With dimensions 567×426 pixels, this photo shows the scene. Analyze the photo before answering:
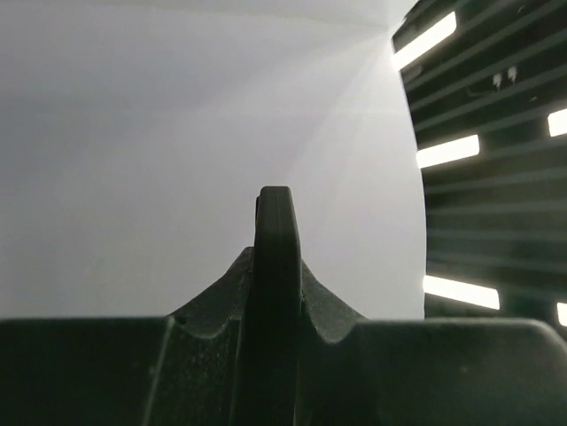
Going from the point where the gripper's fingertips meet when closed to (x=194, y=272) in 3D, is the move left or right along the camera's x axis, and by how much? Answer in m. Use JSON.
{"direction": "left", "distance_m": 0.174}

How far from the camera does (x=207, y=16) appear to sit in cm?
78.8

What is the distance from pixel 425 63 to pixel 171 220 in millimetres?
2384

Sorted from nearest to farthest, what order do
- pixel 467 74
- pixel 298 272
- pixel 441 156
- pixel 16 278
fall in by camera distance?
pixel 298 272 < pixel 16 278 < pixel 467 74 < pixel 441 156

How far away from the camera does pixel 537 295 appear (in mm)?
2045

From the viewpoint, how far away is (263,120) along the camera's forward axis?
796 mm

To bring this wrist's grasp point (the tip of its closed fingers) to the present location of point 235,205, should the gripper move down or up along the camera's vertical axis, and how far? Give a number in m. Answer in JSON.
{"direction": "up", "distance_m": 0.041}

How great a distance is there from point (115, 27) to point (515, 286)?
248.2 centimetres

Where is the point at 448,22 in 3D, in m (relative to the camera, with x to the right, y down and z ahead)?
(1.130, -1.269, 2.255)

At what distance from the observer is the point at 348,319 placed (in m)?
0.076

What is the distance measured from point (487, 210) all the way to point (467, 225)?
0.205m

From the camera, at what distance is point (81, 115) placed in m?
0.701

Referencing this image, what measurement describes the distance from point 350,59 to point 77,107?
0.635 meters

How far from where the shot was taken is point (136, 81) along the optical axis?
73.7cm

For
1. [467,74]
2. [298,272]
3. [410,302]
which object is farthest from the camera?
[467,74]

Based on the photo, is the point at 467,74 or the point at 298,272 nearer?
the point at 298,272

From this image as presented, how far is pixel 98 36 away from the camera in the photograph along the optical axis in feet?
2.370

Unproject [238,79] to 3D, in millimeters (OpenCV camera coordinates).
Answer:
(-88, -311, 791)

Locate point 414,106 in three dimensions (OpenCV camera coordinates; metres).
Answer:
(1.033, -0.819, 2.599)

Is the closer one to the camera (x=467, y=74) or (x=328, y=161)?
(x=328, y=161)

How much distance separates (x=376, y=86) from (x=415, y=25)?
2.125 meters

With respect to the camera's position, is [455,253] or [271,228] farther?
[455,253]

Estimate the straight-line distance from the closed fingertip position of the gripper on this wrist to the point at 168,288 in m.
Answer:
0.634

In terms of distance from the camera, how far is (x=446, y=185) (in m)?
2.492

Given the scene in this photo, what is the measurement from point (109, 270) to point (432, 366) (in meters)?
0.761

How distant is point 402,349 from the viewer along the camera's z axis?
0.033 m

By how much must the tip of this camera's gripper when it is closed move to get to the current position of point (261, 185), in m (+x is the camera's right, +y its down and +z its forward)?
(-0.032, -0.087, 0.634)
